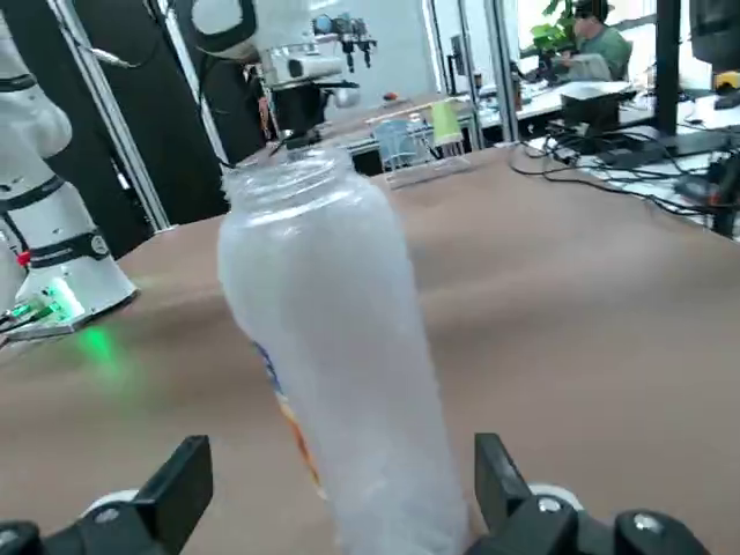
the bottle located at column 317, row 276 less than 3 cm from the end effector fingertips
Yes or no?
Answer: no
